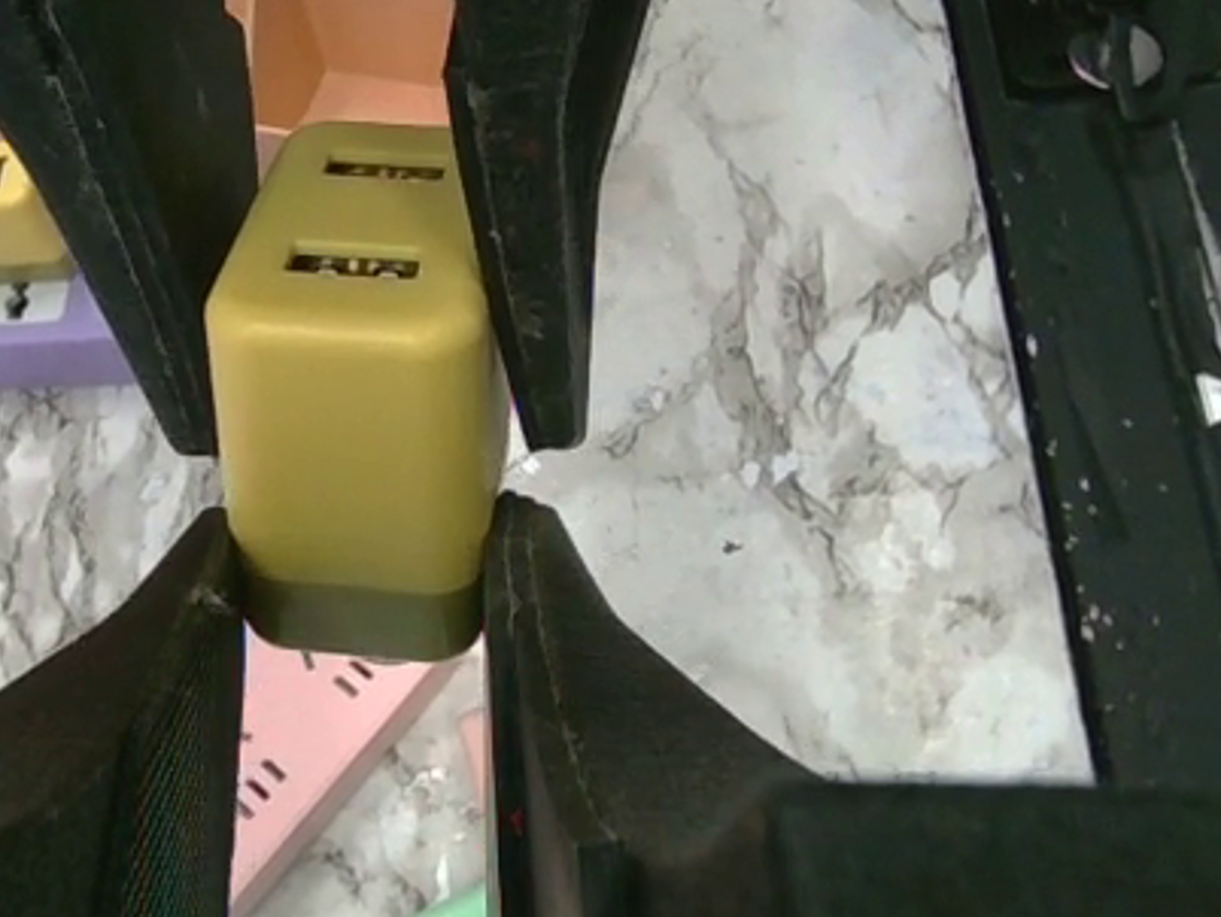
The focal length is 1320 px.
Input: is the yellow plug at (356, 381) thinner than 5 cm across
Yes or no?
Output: yes
